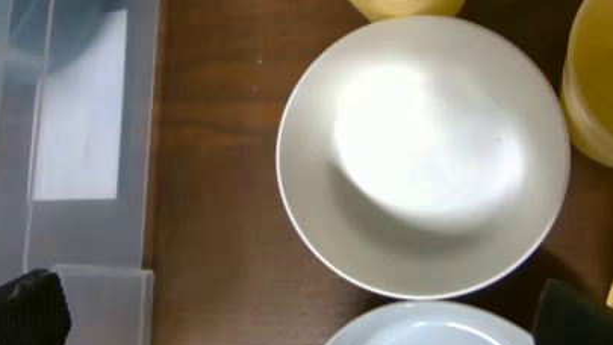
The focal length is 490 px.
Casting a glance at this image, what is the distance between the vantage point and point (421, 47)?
225 millimetres

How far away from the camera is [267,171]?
0.903 feet

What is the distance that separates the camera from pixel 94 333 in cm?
29.6

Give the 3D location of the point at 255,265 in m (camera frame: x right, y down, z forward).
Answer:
(-0.028, 0.051, 0.273)

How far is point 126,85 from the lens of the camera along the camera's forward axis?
0.307 meters

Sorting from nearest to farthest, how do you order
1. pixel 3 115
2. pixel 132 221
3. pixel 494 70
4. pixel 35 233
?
pixel 3 115 → pixel 494 70 → pixel 132 221 → pixel 35 233

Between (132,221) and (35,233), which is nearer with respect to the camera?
(132,221)

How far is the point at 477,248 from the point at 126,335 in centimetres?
20.1

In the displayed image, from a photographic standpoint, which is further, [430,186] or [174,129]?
[174,129]

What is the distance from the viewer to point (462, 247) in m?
0.229

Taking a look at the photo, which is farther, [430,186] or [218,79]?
[218,79]

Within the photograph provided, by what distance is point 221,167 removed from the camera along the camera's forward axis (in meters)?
0.284

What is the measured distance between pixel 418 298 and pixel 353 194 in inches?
2.84

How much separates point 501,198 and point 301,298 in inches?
4.41

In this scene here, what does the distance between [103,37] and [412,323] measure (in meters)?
0.256

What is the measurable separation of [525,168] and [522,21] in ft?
0.247

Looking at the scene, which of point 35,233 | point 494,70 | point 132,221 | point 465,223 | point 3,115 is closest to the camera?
point 3,115

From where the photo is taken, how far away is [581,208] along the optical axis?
0.736 feet

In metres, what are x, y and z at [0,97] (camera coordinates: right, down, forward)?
(-0.113, -0.028, 0.175)

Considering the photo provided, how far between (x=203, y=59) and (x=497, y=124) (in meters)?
0.171

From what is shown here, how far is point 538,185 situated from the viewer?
20.7 centimetres

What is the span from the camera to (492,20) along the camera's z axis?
0.244m

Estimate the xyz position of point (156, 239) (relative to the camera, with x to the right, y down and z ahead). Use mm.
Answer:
(-89, 40, 294)
